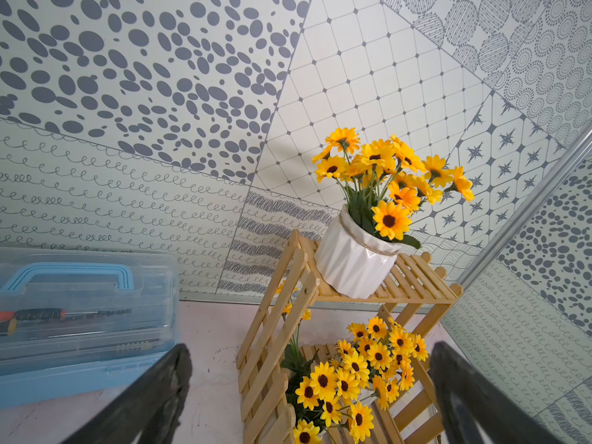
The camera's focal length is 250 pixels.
[request] Which of the spot at pixel (520, 33) or the spot at pixel (82, 94) is the shorter distance from the camera?
(a) the spot at pixel (82, 94) (b) the spot at pixel (520, 33)
[reply] a
[request] which is nearer, the spot at pixel (469, 261) or the spot at pixel (234, 56)
(a) the spot at pixel (234, 56) (b) the spot at pixel (469, 261)
[reply] a
[request] the depth at the spot at pixel (199, 35)?
(a) 738 mm (b) 345 mm
[reply] b
[request] How far away from the viewer does the spot at pixel (226, 56) sit?
(a) 364 mm (b) 784 mm
[reply] a
[request] Give me the depth of the spot at pixel (201, 351).
(a) 471 mm (b) 247 mm
[reply] a
[request] Please give distance of the spot at pixel (82, 94) from the spot at pixel (469, 261).
(a) 497 mm (b) 2163 mm (c) 1037 mm (d) 238 mm
[reply] c
